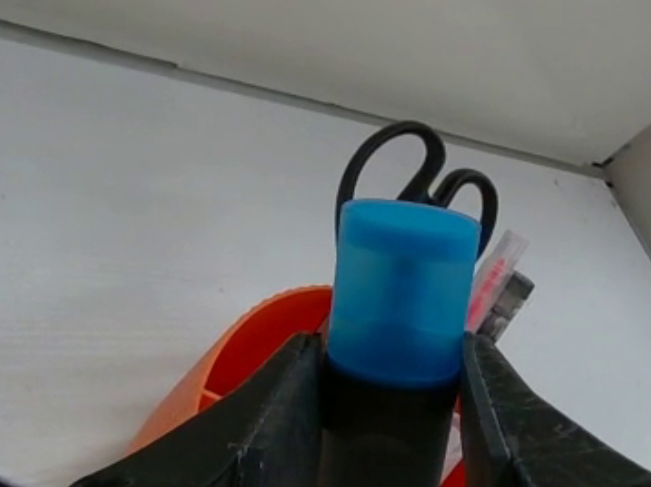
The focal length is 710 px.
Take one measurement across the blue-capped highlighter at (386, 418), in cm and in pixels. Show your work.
Physical size: about 1.8 cm
Endpoints: (325, 411), (449, 426)
Size in pixels = sqrt((449 - 325)^2 + (426 - 411)^2) = 125 px
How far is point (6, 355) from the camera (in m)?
0.260
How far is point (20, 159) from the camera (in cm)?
31.1
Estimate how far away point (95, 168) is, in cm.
33.5
